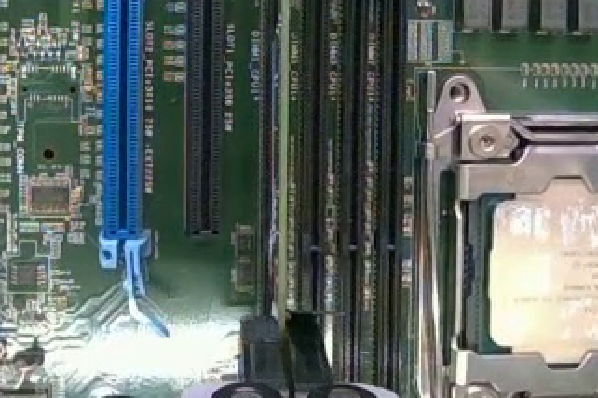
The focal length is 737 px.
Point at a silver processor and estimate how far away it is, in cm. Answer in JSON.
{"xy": [567, 279], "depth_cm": 19.2}
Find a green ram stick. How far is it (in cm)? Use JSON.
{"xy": [286, 119], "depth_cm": 18.5}
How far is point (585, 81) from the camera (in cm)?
19.7
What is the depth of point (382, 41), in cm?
19.1
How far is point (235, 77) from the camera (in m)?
0.19
